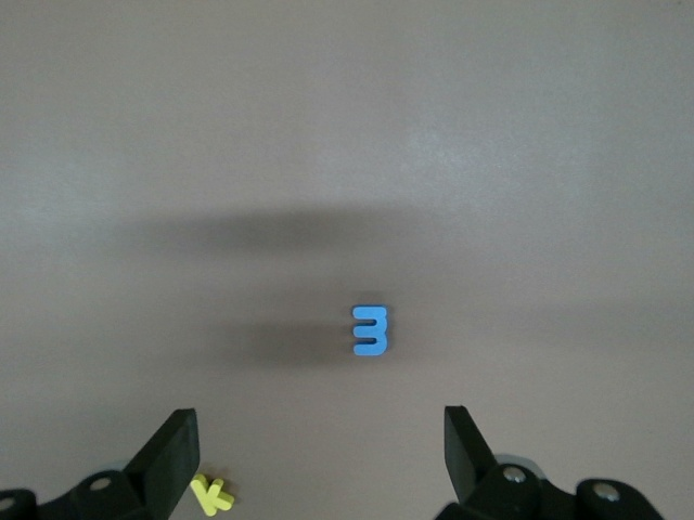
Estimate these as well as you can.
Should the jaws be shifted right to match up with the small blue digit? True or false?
true

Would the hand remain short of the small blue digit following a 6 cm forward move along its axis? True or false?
true

